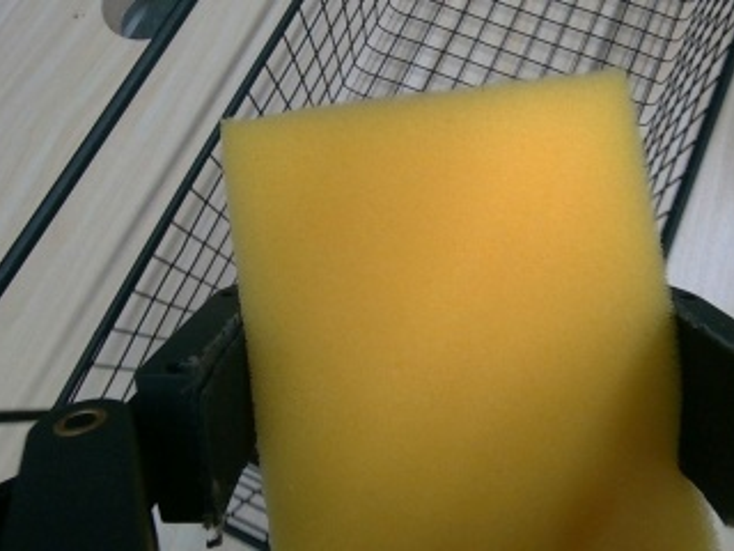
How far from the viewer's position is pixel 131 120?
0.264 meters

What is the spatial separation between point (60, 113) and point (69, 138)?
0.052ft

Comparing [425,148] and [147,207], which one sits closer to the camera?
[425,148]

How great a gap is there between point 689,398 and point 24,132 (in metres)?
0.311

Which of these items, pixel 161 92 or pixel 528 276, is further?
pixel 161 92

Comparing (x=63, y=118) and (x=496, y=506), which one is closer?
(x=496, y=506)

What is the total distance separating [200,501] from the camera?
69mm

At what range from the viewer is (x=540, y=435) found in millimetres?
73

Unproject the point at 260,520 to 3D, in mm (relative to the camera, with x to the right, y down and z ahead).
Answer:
(-44, 102, 212)

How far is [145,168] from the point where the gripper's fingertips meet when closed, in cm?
20.3

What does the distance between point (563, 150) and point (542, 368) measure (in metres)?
0.033

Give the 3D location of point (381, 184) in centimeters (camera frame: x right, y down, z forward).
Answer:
(0.2, -1.3, 7.4)

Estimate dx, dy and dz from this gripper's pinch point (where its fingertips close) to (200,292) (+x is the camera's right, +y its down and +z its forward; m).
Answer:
(-0.095, 0.000, 0.126)

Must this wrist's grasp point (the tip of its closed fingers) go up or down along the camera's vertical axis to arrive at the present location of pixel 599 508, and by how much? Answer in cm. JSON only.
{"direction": "down", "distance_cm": 2.8}

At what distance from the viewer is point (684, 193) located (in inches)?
5.68

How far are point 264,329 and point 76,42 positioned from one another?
10.83 inches

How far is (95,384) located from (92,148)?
0.476 feet

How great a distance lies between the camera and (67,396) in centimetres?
15.5

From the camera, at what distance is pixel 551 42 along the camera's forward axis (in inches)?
9.86

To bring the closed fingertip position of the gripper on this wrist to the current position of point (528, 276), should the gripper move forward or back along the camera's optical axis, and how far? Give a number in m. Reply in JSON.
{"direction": "back", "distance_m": 0.039}

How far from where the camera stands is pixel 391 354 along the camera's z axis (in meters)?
0.074

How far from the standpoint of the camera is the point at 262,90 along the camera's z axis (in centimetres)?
25.9

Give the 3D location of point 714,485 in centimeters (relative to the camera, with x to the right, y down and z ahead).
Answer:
(5.1, 3.1, 6.8)

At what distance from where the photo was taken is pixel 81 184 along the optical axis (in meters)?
0.258

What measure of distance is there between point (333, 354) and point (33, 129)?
26.8 centimetres
